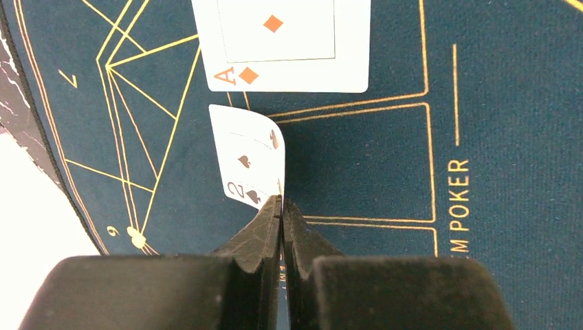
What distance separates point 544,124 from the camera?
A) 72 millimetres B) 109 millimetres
B) 109 millimetres
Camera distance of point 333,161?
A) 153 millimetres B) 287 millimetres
A) 153 millimetres
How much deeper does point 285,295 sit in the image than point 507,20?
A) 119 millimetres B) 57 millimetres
A) 119 millimetres
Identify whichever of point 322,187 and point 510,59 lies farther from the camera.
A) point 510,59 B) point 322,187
B) point 322,187
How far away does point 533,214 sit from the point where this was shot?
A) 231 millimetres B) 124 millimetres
B) 124 millimetres
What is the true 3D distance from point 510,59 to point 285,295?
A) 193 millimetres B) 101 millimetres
A) 193 millimetres
